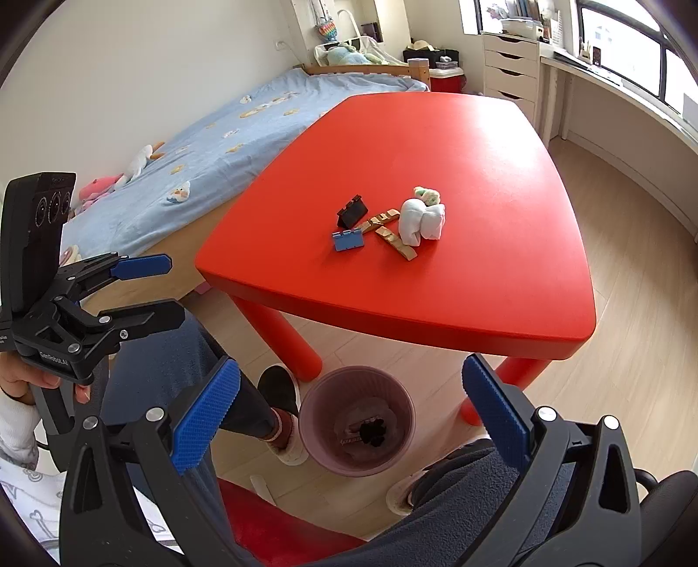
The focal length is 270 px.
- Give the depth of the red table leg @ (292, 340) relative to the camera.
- Roughly 0.571 m.
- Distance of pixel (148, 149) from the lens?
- Roughly 1.135 m.
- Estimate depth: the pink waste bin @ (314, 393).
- Roughly 0.473 m.
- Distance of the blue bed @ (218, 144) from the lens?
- Roughly 0.897 m.
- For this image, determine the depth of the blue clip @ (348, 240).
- Roughly 0.289 m.
